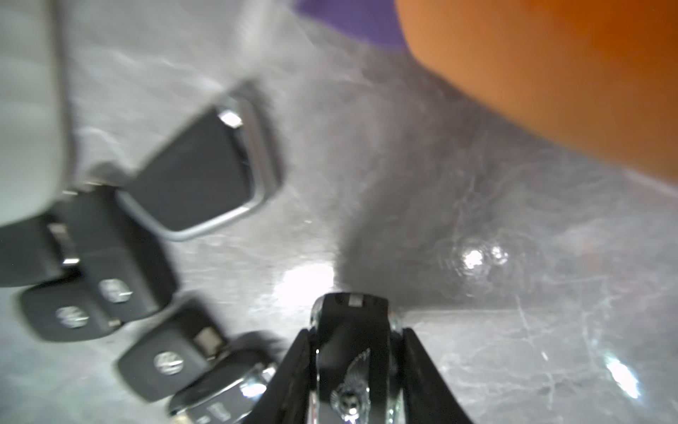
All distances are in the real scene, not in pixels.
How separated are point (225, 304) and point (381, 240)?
90 mm

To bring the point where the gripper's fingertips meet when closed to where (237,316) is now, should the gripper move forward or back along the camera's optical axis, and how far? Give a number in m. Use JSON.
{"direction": "forward", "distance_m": 0.031}

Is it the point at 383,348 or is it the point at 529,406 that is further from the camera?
the point at 529,406

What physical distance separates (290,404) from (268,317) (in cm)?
6.4

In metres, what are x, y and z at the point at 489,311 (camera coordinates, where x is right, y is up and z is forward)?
(0.061, -0.042, 0.102)

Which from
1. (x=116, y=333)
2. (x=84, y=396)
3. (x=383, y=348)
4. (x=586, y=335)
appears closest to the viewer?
(x=383, y=348)

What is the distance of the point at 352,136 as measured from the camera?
9.4cm

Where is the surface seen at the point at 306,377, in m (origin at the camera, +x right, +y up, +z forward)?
(-0.014, -0.053, 0.079)

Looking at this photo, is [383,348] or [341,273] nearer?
[383,348]

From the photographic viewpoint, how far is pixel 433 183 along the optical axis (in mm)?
93

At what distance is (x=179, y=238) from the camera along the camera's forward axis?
10.6 centimetres

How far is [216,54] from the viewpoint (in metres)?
0.095

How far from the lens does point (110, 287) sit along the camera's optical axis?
0.374 ft

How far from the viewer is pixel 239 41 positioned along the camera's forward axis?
0.093 metres

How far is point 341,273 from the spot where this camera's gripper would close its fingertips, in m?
0.026

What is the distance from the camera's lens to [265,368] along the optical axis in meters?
0.119

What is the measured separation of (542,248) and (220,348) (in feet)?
0.516

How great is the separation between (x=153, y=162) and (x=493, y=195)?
137 millimetres

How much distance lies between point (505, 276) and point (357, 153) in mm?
76

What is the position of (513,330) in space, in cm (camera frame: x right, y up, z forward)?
(7.1, -5.0, 10.2)

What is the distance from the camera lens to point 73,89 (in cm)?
10.9

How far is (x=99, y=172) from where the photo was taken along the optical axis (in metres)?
0.118

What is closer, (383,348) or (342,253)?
(383,348)

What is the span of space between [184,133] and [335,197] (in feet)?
0.212

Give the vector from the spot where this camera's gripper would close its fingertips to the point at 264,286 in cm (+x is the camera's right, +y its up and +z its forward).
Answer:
(-4.2, 1.4, 2.3)

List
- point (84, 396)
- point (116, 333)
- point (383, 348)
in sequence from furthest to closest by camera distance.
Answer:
point (84, 396) → point (116, 333) → point (383, 348)

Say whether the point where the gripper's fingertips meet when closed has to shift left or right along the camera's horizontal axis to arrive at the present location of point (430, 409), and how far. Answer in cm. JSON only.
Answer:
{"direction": "right", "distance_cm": 2.0}
